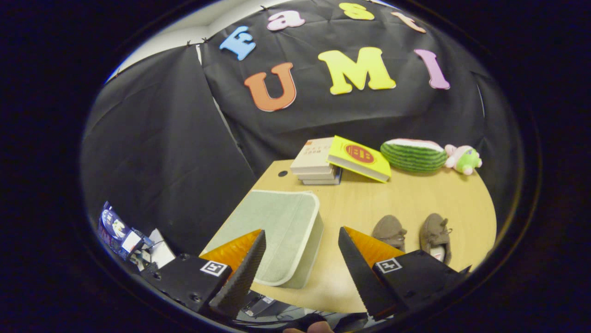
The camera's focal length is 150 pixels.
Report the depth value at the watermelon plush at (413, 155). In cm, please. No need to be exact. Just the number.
45
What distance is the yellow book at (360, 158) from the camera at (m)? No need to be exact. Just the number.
0.56
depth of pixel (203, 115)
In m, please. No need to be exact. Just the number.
0.83
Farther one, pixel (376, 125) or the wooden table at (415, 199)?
pixel (376, 125)
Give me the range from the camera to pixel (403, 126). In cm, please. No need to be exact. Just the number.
65
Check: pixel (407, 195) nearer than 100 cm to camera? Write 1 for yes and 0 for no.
1
